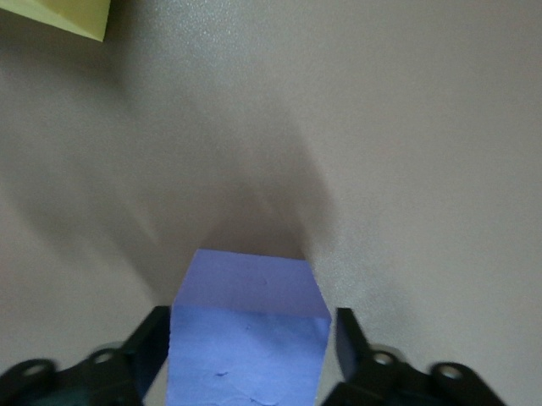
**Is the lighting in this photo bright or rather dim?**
The lighting is rather dim, with soft shadows on the surface.

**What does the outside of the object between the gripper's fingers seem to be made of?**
It seems to be made of paper or thin card.

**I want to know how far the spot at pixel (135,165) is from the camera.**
Roughly 16.2 cm

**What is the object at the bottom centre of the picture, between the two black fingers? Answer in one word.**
Block

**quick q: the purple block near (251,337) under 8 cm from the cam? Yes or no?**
No

